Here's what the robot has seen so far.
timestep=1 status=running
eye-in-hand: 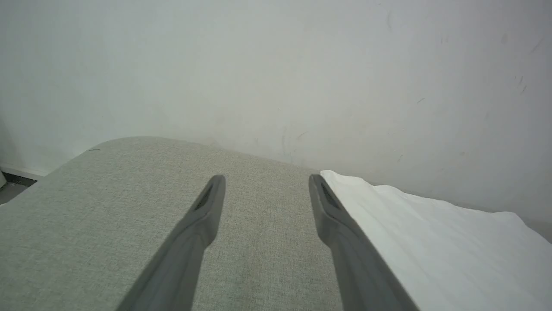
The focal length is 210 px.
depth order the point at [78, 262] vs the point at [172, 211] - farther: point at [172, 211]
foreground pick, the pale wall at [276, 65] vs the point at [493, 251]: point at [493, 251]
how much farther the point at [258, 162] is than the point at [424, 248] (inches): 4.1
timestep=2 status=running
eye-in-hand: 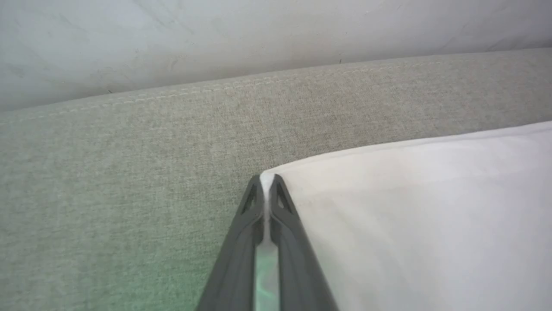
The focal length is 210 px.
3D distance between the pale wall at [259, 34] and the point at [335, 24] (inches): 2.8
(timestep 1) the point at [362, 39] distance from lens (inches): 13.7
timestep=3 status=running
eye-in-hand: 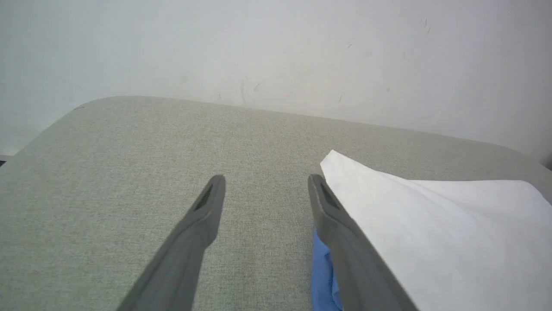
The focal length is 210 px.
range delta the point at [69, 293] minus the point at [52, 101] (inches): -14.1
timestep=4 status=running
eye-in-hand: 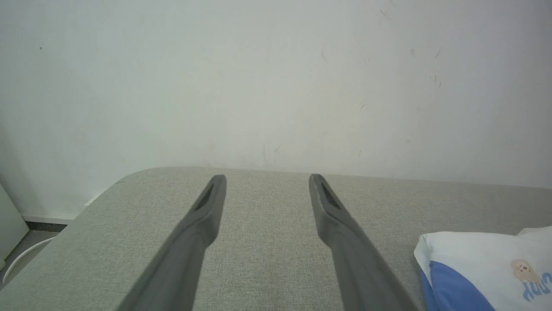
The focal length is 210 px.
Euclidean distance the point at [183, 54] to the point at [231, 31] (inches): 4.6
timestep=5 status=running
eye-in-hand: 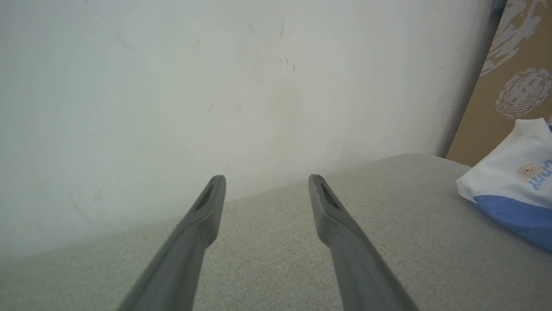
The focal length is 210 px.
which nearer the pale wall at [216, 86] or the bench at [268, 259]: bench
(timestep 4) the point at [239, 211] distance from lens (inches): 12.5
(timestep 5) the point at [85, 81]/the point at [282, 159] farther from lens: point at [282, 159]
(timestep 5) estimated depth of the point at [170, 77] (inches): 12.9
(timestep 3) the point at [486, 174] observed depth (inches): 13.6
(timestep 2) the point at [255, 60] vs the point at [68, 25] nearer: point at [68, 25]
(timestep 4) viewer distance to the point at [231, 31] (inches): 17.2
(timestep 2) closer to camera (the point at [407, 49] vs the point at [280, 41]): point at [280, 41]
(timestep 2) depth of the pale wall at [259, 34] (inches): 7.7
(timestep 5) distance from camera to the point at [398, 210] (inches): 12.6
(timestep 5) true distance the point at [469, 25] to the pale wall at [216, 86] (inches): 38.5
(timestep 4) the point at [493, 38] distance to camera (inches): 17.8
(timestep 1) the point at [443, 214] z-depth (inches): 11.4
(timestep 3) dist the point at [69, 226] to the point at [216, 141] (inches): 6.9
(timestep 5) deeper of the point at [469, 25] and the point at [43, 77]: point at [469, 25]
